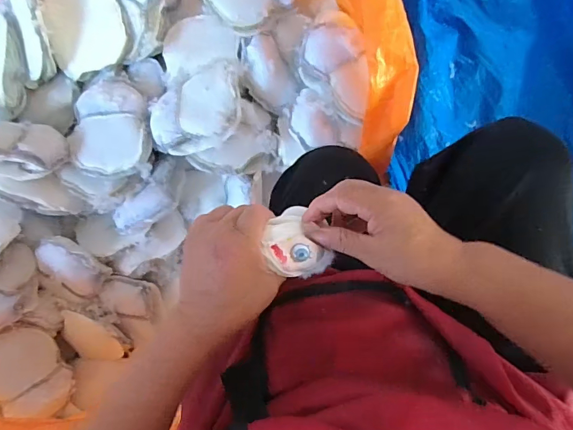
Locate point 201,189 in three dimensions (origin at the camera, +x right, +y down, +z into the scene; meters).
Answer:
(-0.166, -0.043, 0.822)

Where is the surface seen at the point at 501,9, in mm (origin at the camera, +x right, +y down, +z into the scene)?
(442, -412, 898)

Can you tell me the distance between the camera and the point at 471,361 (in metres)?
0.371

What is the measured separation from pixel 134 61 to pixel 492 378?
2.497 feet

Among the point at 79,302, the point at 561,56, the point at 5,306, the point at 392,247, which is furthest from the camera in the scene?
the point at 561,56

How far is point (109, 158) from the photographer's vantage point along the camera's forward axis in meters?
0.736

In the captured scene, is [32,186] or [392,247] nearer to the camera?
[392,247]

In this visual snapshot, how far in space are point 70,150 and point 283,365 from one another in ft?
1.877

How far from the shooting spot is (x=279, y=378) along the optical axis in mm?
383

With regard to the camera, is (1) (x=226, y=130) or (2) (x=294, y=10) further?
(2) (x=294, y=10)

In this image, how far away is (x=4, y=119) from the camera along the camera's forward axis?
0.768m

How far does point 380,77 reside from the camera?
617 millimetres

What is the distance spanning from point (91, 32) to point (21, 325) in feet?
1.735

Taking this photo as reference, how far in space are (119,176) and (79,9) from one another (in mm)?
301

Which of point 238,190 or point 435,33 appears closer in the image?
point 238,190

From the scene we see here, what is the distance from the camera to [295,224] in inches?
14.98

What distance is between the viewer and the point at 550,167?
0.411 metres

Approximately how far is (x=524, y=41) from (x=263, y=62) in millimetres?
534

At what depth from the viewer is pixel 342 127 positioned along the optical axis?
71.7 cm

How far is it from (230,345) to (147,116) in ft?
1.581

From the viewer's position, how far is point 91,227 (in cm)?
78.1

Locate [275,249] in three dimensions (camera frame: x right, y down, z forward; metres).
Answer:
(-0.010, 0.033, 0.367)

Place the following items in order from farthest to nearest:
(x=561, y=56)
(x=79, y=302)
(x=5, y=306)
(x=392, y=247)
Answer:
(x=561, y=56), (x=79, y=302), (x=5, y=306), (x=392, y=247)
